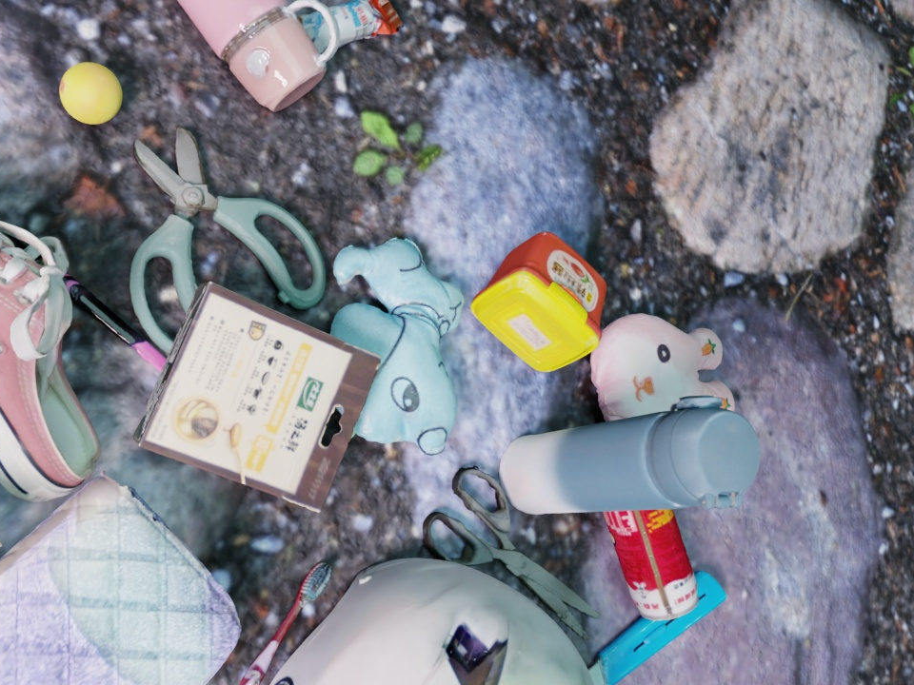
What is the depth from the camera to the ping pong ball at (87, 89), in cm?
58.9
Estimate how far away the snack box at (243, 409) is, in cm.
57.9
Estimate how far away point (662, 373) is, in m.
0.729
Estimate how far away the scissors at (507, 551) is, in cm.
67.4
